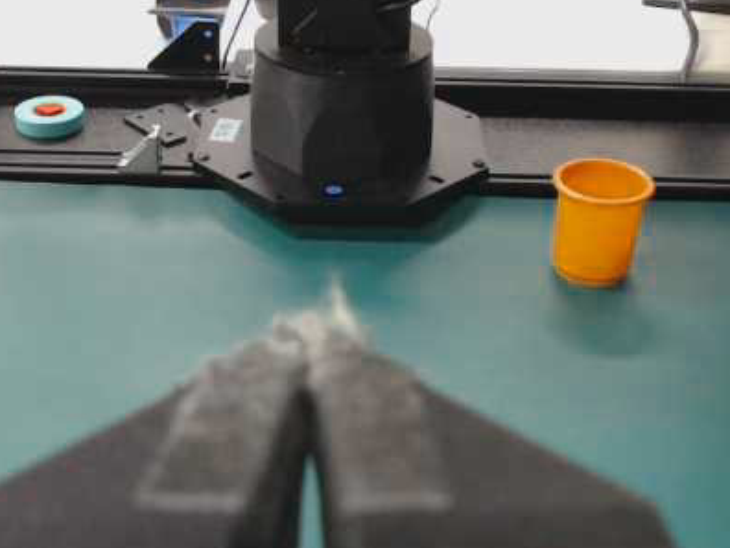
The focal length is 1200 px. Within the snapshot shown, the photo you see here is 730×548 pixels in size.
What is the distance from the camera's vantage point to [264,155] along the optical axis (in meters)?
0.815

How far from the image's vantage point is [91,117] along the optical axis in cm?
92.3

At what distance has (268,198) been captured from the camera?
77.2 cm

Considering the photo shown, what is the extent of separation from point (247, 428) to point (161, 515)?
23mm

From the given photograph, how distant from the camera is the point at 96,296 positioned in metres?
0.700

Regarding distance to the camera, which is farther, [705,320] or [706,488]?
[705,320]

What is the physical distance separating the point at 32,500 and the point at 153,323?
59.5 cm

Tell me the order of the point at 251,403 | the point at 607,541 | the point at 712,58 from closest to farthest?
the point at 607,541 < the point at 251,403 < the point at 712,58

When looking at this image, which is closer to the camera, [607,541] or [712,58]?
[607,541]

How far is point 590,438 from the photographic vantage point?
0.618 m

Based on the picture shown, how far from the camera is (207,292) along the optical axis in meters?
0.711

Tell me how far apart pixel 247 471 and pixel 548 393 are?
55.8 cm

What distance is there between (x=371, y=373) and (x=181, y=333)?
1.802 ft

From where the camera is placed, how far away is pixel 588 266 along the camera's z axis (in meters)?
0.743

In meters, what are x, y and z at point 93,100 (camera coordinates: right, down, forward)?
(-0.217, -0.138, 0.955)

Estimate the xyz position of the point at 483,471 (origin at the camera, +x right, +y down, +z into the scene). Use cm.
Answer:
(1.0, 1.6, 9.9)

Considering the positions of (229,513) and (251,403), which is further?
(251,403)

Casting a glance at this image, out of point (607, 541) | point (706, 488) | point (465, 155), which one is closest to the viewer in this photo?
point (607, 541)

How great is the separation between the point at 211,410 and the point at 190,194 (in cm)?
71.3

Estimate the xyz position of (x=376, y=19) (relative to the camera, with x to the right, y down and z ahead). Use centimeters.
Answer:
(0.7, -15.2, 72.2)

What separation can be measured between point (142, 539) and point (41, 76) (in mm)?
915

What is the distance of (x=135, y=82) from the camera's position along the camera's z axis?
3.134 feet

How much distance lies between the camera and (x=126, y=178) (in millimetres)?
827
